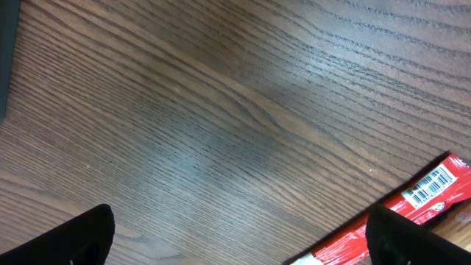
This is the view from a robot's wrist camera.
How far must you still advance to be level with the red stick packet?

approximately 59 millimeters

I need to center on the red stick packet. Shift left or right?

right

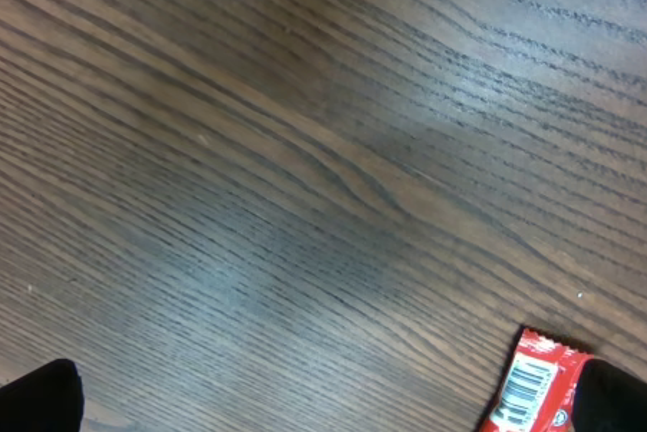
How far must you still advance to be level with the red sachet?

approximately 65 millimeters

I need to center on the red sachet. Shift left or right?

right

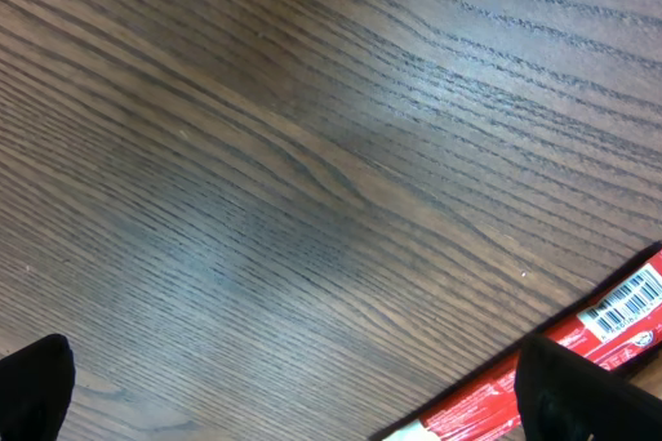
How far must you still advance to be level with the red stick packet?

approximately 59 millimeters

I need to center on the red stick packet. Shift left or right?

right

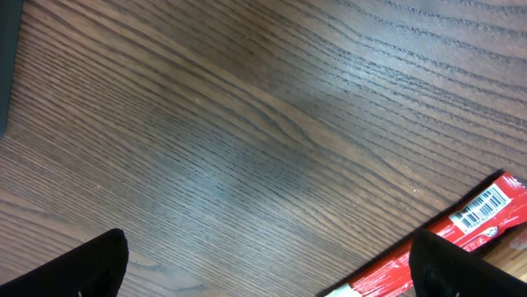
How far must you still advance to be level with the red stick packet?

approximately 59 millimeters

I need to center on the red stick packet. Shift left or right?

right

